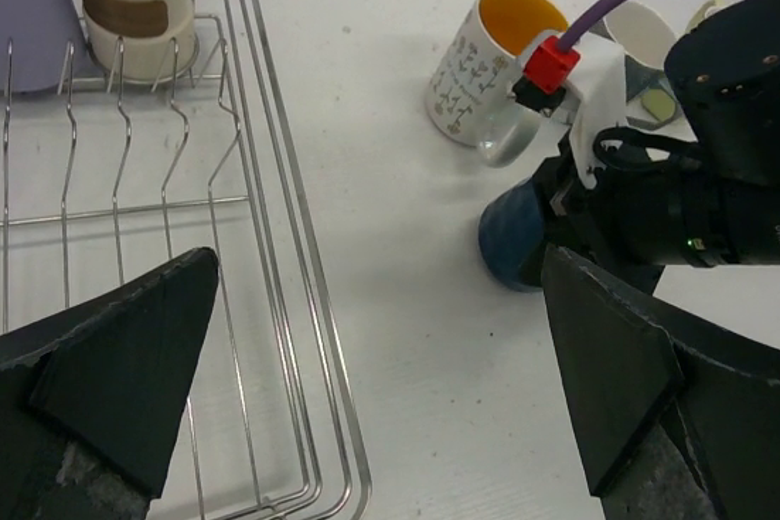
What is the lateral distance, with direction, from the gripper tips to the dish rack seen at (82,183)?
Left: 21.5 cm
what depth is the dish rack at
38.1 cm
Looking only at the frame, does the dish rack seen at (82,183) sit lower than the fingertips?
No
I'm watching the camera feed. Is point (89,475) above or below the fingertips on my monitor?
Below
